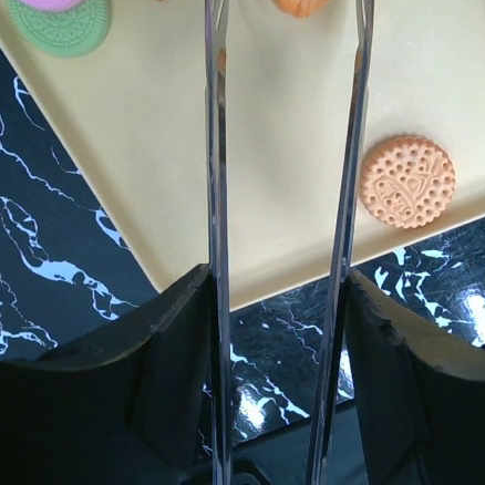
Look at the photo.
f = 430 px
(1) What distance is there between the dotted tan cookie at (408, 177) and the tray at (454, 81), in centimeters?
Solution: Best guess: 5.1 cm.
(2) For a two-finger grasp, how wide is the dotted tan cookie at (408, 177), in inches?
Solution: I'd say 1.9 in.
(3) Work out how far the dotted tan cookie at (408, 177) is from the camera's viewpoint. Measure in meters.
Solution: The dotted tan cookie at (408, 177) sits about 0.217 m away.
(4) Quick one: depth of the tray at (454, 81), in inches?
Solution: 8.2 in or so.
